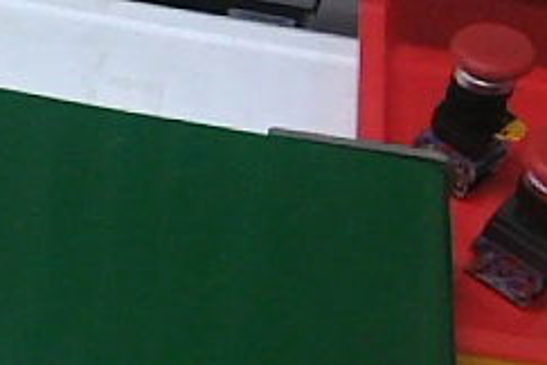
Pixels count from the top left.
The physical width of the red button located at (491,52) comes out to four centimetres.
